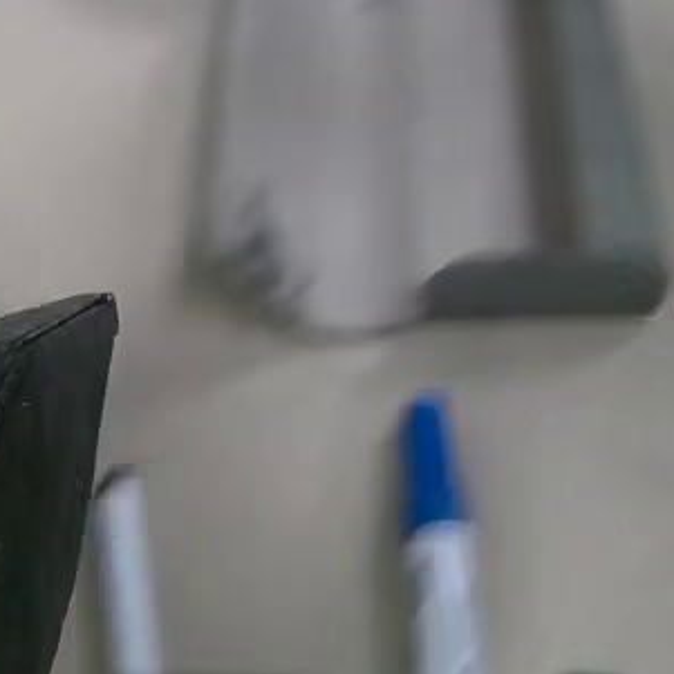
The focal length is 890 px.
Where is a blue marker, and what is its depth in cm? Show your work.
Location: (440, 520)
Edge pixels: (406, 559), (475, 553)
Span in the image = √((475 - 406)² + (559 - 553)²) = 69 px
Physical span ≈ 1.4 cm
Distance = focal length · physical span / span in the image = 890 · 1.4 / 69 = 18.1 cm
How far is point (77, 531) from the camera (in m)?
0.087
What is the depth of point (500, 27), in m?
0.265
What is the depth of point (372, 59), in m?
0.280
